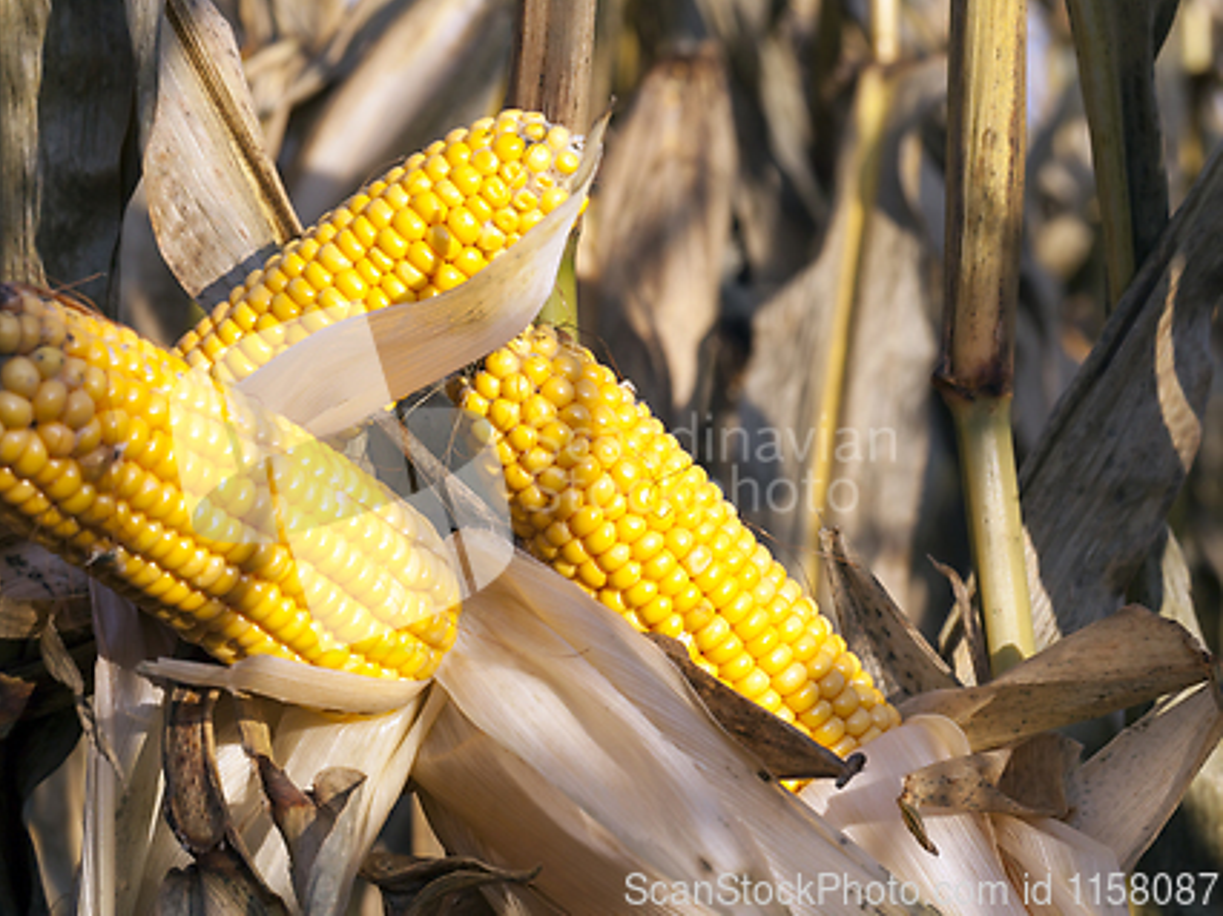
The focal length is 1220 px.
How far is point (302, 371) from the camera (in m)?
0.324
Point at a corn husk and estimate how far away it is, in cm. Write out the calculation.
Pixel: (607, 762)
Endpoints: (446, 659), (900, 911)
Span in pixels = √((900 − 446)² + (911 − 659)²) = 519 px
Real span ≈ 14.5 cm
Depth = focal length × real span ÷ span in pixels = 1220 × 14.5 ÷ 519 = 34.1 cm
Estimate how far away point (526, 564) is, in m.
0.352
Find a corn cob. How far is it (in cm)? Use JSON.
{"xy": [153, 480], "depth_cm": 29.2}
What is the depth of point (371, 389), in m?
0.329
